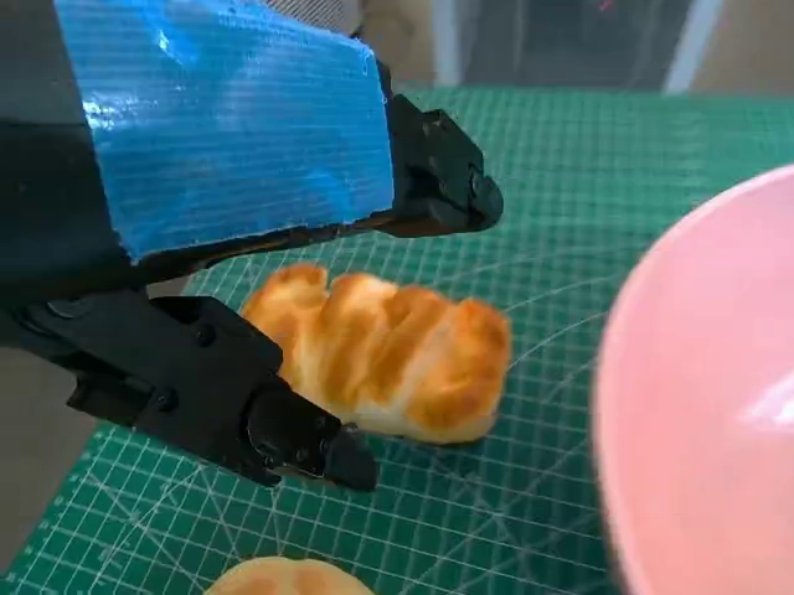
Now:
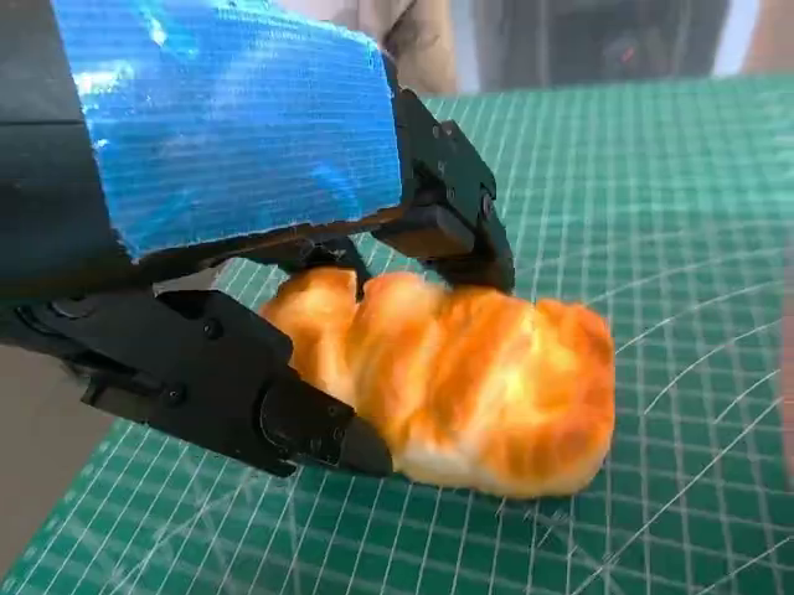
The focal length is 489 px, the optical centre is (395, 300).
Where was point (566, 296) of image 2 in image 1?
[495, 300]
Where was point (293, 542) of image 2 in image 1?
[272, 495]
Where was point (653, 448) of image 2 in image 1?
[544, 428]
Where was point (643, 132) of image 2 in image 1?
[580, 144]
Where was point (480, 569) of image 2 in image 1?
[411, 515]
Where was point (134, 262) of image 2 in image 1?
on the gripper
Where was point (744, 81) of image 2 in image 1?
[673, 99]
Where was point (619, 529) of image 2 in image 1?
[512, 488]
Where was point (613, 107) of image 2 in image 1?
[559, 114]
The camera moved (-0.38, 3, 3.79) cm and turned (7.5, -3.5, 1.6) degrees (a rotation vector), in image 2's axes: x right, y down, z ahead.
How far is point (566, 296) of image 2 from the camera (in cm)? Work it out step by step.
Same point in image 1: (495, 300)
Lens distortion: small
With the camera's turn undone = (495, 300) rotated by (-7.5, 3.5, -1.6) degrees = (528, 362)
Shift in y = 362 - 296 = 66 px
Pixels from centre = 362 - 300 = 62 px
Depth = (focal length * move down - pixels from centre * move ahead) / shift = (489 * 3 - 62 * 3.79) / 66 = (1467 - 234.98) / 66 = 1232.02 / 66 = 18.7 cm
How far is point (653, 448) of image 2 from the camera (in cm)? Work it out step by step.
Same point in image 1: (544, 428)
Lens distortion: small
With the camera's turn undone = (544, 428) rotated by (-7.5, 3.5, -1.6) degrees = (590, 498)
Shift in x = 590 - 653 = -63 px
Pixels from centre = 590 - 395 = 195 px
Depth = (focal length * move right - pixels from centre * move ahead) / shift = (489 * (-0.38) - 195 * 3.79) / (-63) = (-185.82 - 739.05) / (-63) = -924.87 / (-63) = 14.7 cm
